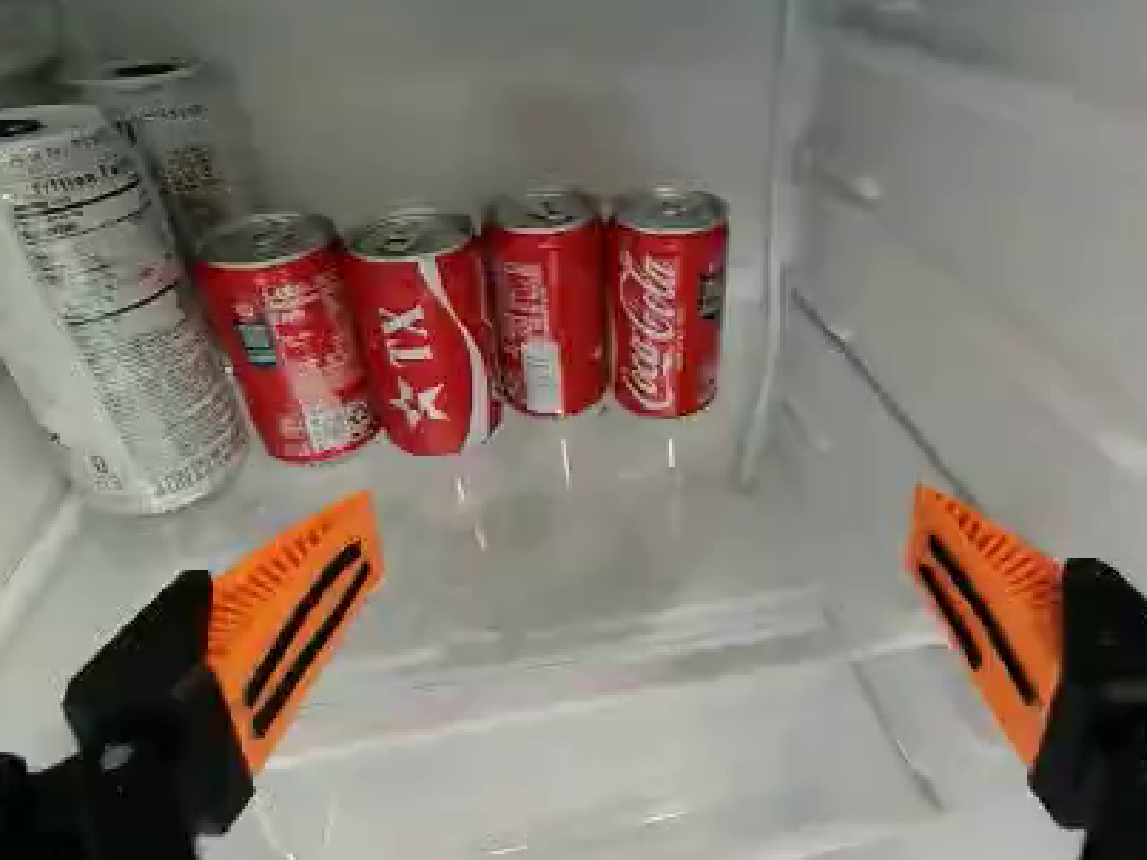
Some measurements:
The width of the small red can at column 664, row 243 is 5.1 centimeters.
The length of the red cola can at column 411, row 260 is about 11.3 centimeters.
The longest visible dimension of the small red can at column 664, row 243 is 11.2 centimeters.
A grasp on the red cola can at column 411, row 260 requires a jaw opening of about 5.3 centimeters.
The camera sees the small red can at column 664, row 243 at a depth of 29.6 centimeters.
